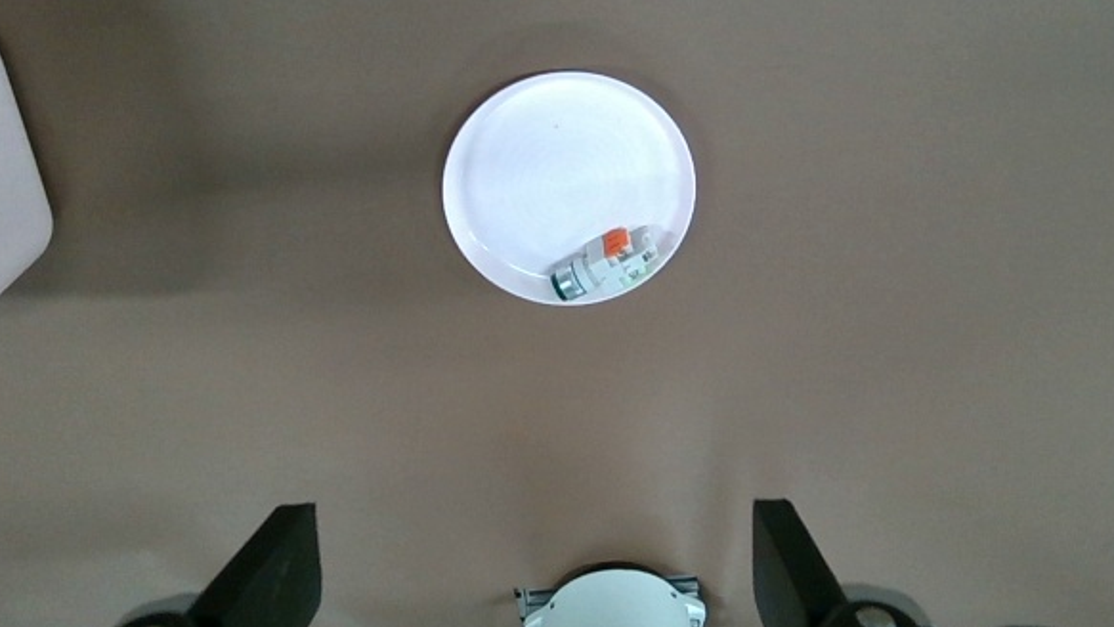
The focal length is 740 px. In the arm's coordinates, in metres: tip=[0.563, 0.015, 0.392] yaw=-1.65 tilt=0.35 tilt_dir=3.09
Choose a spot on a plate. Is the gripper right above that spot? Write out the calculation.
Plate: at (570, 155)
Where the gripper would land: (555, 82)
Error right in the image ≈ 0.009 m
Error up in the image ≈ -0.056 m
Image right, in the arm's axes = (cos(yaw), sin(yaw)) = (cos(-1.65), sin(-1.65)) = (-0.079, -0.997)
Image up, in the arm's axes = (-sin(yaw), cos(yaw)) = (0.997, -0.079)
Move = error right × image right + error up × image up = 0.009 × (-0.079, -0.997) + (-0.056) × (0.997, -0.079) = (-0.057, -0.005) m
New position = tip + move = (0.563, 0.015) + (-0.057, -0.005) = (0.506, 0.010) m
Distance to move = √((-0.057)² + (-0.005)²) = 0.057 m
Lined up (within 0.02 m)? 0.057 ≥ 0.02, so no
